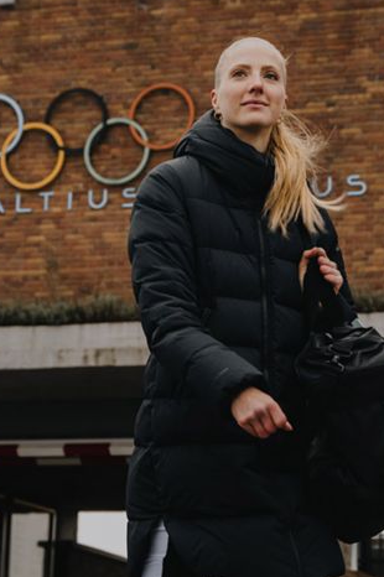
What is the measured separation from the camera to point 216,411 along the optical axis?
472 centimetres

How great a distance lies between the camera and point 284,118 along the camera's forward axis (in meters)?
5.45

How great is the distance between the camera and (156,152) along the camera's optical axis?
22.5 metres

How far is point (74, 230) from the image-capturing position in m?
22.6

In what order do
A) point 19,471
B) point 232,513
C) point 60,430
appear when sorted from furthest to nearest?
1. point 19,471
2. point 60,430
3. point 232,513

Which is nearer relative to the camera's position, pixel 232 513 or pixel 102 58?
pixel 232 513

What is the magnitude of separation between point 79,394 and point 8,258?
3023 mm

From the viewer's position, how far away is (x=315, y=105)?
72.4 ft

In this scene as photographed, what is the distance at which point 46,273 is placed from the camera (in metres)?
22.6

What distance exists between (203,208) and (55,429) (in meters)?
16.0

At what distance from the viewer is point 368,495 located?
4.79m

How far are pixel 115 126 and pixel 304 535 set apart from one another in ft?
59.6

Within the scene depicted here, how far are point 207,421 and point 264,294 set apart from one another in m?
0.42

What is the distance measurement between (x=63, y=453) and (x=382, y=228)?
4692 mm

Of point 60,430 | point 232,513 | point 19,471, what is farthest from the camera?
point 19,471

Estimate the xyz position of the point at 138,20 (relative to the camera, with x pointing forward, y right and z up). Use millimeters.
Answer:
(22997, -692, 3446)

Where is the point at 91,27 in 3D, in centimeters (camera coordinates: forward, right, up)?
(2318, -131, 338)

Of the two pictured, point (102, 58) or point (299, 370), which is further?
point (102, 58)

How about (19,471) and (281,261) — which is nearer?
(281,261)

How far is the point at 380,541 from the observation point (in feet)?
68.1

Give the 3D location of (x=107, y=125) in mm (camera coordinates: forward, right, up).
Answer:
(22747, -1079, 2072)

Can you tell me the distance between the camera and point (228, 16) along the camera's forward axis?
2267 cm

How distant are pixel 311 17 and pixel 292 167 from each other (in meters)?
17.4
